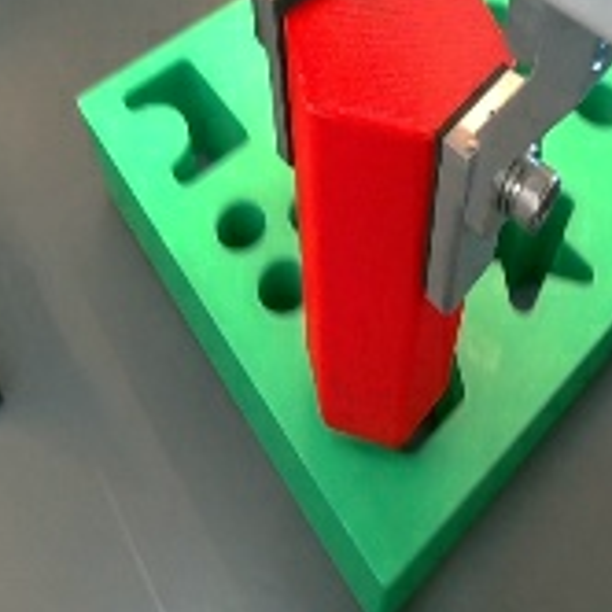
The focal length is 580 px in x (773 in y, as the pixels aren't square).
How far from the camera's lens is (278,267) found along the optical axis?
24.2 centimetres

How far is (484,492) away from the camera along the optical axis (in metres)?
0.21

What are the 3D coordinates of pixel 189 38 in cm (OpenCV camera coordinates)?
(-6.0, -10.5, 30.8)

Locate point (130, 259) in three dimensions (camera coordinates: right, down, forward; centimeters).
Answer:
(-9.1, -1.8, 30.7)

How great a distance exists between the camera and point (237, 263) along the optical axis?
24.0 centimetres

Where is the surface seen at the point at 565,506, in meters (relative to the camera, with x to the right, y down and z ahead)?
(0.110, 0.064, 0.235)

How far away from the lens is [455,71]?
0.12 meters

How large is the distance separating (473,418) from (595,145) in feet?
0.42

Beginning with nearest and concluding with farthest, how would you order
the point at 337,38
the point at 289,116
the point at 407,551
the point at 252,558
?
the point at 337,38
the point at 289,116
the point at 407,551
the point at 252,558

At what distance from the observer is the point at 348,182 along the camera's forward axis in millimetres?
120

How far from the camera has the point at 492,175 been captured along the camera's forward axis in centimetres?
10.8

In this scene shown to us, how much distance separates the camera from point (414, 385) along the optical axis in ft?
0.53

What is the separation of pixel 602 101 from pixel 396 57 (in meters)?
0.22

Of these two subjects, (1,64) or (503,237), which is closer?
(503,237)

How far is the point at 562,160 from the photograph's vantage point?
25.7 centimetres

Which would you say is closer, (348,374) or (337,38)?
(337,38)

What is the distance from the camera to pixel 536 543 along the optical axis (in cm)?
22.9

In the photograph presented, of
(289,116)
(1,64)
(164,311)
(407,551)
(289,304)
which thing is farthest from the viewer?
(1,64)

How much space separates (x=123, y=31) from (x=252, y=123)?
0.17 meters

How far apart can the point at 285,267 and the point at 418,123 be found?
0.14 metres

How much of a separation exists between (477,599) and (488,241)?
0.14m

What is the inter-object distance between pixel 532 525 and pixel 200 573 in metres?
0.14
